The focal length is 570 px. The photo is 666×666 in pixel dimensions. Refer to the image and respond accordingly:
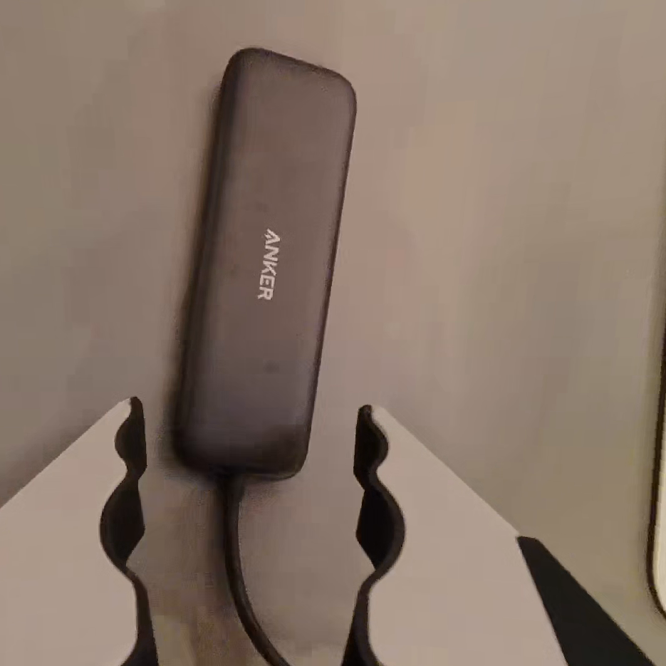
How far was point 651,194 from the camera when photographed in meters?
0.240

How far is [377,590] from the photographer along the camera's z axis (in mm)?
77

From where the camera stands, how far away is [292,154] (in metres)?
0.181

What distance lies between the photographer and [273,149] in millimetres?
179

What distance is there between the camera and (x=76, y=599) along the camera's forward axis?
69 mm

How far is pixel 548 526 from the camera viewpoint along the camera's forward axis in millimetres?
201

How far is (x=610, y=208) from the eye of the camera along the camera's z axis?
232mm

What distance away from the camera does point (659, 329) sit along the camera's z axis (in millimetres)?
232
